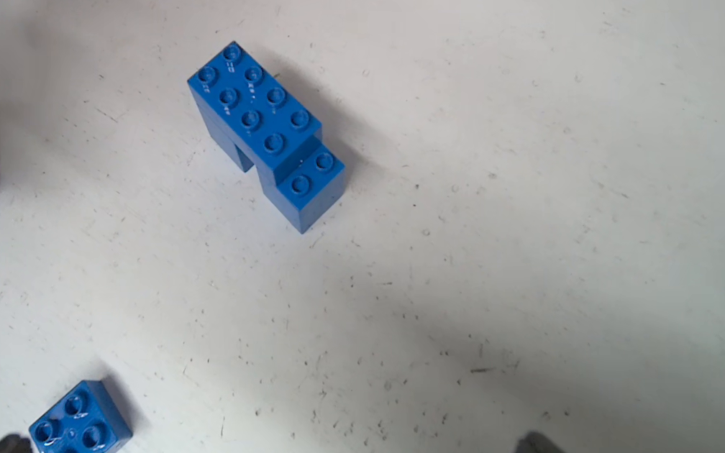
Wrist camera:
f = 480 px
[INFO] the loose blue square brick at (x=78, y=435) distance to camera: 0.208 m.
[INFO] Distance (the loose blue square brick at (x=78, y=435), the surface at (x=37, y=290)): 0.082 m.
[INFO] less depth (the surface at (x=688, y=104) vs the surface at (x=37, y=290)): The surface at (x=37, y=290).
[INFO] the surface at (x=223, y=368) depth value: 0.242 m.
